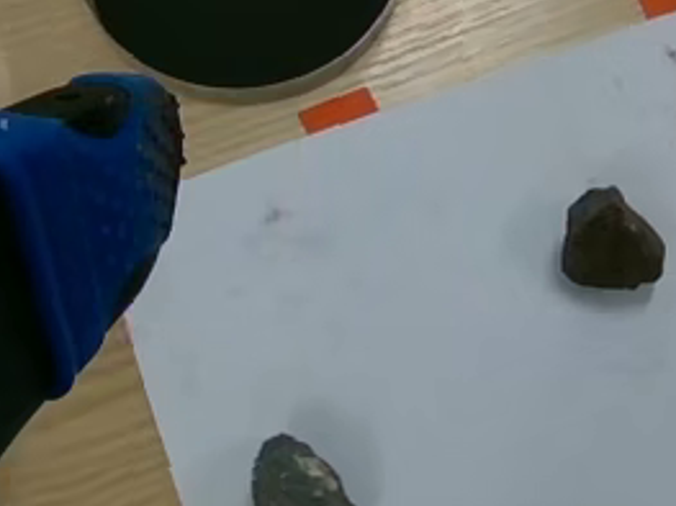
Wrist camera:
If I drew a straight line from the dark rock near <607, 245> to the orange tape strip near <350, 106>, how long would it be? 0.078 metres.
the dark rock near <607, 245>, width 0.023 metres.
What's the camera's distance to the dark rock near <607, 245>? 0.251 metres.
